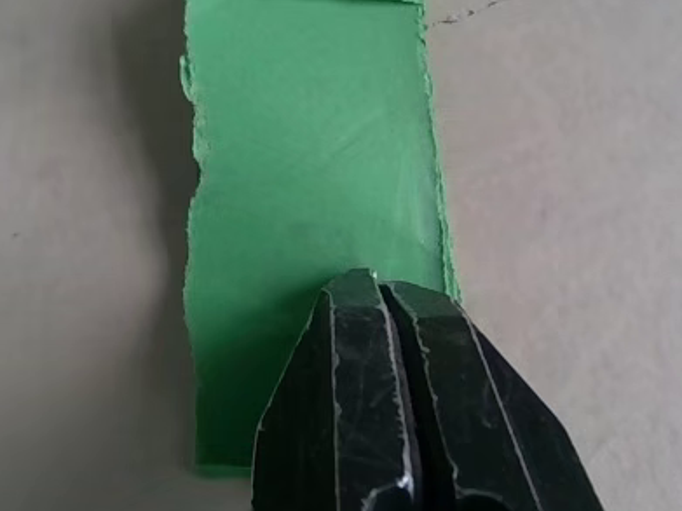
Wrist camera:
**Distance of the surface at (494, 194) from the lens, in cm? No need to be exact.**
I'd estimate 11 cm.

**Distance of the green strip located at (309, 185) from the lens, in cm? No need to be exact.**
I'd estimate 10 cm.

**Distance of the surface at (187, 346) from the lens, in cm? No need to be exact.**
I'd estimate 10 cm.

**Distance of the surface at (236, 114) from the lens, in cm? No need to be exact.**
I'd estimate 11 cm.

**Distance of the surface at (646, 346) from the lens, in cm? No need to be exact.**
I'd estimate 11 cm.

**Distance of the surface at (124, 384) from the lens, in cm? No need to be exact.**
I'd estimate 10 cm.

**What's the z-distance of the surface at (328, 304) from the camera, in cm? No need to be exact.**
9 cm or so.

